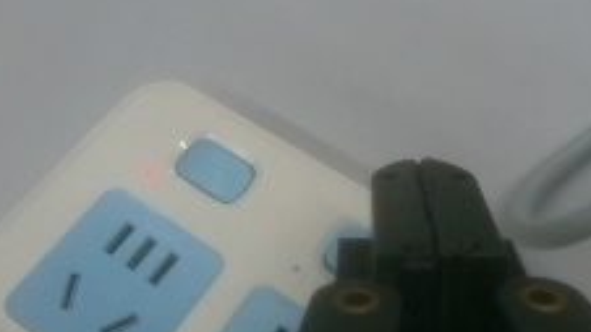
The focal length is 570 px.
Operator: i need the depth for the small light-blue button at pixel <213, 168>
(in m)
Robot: Looks like 0.135 m.
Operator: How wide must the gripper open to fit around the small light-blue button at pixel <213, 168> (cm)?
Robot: Roughly 1.1 cm.
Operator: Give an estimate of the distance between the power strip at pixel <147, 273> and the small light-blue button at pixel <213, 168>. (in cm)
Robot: About 2.8 cm apart.
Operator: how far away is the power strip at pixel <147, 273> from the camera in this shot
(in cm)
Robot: Somewhere near 12.2 cm.
